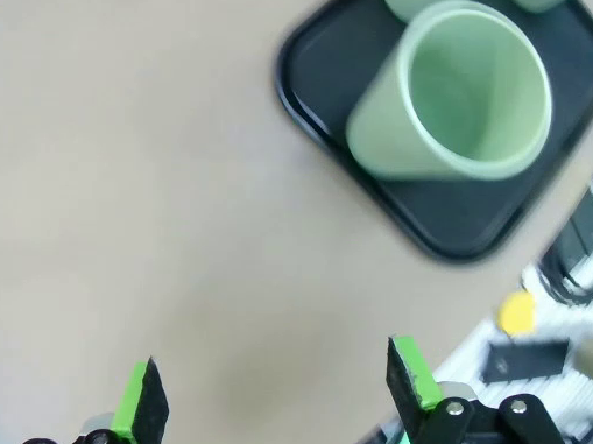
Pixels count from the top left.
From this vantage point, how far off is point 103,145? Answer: 31.4 centimeters
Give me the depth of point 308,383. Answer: 34.5 centimeters
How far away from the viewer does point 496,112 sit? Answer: 23.1 centimeters
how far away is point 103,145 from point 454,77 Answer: 26.9 centimeters
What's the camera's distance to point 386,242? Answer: 34.3 centimeters
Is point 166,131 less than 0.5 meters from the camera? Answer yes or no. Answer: yes
